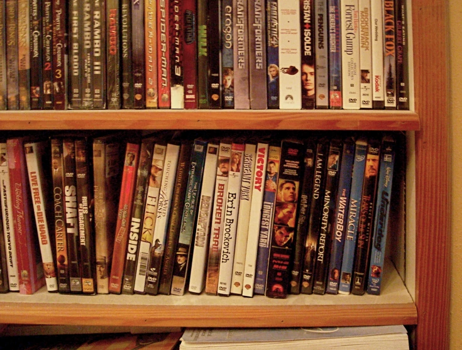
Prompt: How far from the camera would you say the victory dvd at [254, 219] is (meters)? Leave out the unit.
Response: 0.795

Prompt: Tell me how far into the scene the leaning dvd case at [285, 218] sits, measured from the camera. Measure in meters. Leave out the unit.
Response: 0.792

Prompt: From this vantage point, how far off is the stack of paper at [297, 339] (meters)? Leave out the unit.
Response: 0.767

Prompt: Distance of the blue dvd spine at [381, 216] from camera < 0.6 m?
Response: No.

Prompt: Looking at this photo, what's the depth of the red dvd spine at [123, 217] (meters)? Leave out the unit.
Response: 0.811

